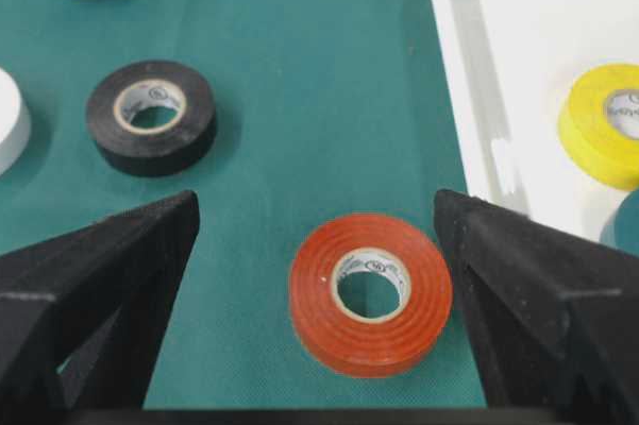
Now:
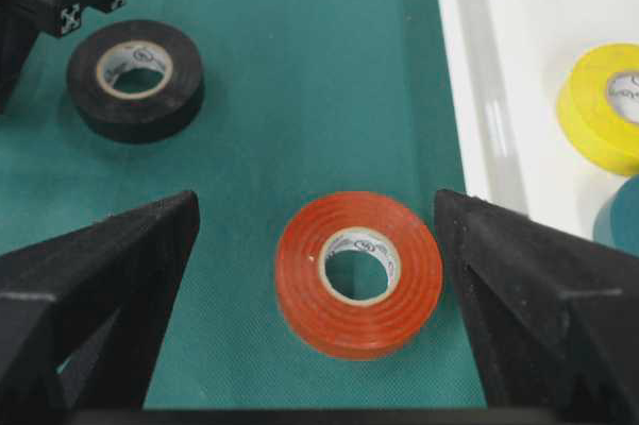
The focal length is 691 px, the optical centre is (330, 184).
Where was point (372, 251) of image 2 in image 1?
[383, 271]
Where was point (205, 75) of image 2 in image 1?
[217, 110]
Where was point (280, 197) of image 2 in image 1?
[292, 222]
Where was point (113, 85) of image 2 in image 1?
[130, 122]
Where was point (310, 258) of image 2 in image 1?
[323, 279]
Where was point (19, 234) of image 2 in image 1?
hidden
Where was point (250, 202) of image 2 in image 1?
[263, 228]
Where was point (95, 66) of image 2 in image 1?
[112, 105]
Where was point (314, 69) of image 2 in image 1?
[321, 100]
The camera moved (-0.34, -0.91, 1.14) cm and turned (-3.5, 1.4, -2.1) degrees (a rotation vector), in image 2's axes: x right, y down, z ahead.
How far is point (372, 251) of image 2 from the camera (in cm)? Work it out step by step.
Match in image 1: (383, 271)
Lens distortion: small
Corrected for the turn = (383, 271) rotated by (3.5, -1.4, 2.1) degrees = (363, 230)
Shift in y = 230 - 251 = -21 px
Pixels from centre = 230 - 184 = 46 px
Depth = (focal length * move down - pixels from centre * move ahead) / shift = (691 * (-0.91) - 46 * 1.14) / (-21) = (-628.81 - 52.44) / (-21) = -681.25 / (-21) = 32.4 cm
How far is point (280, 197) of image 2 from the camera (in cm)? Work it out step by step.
Match in image 1: (292, 222)
Lens distortion: small
Corrected for the turn = (292, 222) rotated by (3.5, -1.4, 2.1) degrees = (275, 178)
Shift in y = 178 - 197 = -19 px
Pixels from centre = 178 - 184 = -6 px
Depth = (focal length * move down - pixels from centre * move ahead) / shift = (691 * (-0.91) - (-6) * 1.14) / (-19) = (-628.81 - (-6.84)) / (-19) = -621.97 / (-19) = 32.7 cm
